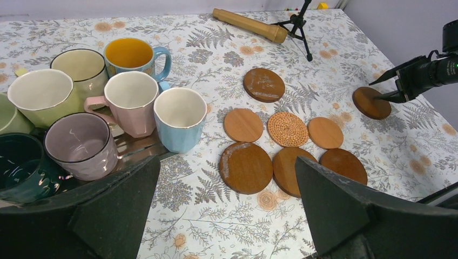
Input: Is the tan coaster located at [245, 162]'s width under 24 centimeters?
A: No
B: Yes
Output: B
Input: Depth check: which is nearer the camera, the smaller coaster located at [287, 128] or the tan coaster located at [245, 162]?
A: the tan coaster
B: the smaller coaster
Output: A
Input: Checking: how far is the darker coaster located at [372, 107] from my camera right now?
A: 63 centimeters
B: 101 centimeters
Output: A
